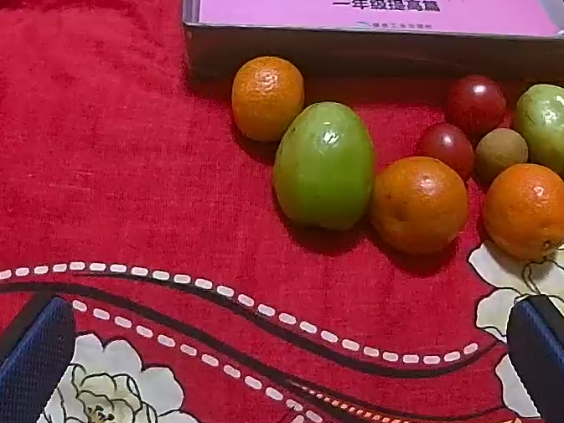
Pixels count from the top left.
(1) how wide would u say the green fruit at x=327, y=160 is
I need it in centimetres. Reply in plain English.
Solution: Roughly 4.0 centimetres.
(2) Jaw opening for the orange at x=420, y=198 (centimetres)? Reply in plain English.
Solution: Around 4.0 centimetres across.
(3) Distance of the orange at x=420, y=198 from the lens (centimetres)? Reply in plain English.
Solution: Around 20.2 centimetres.
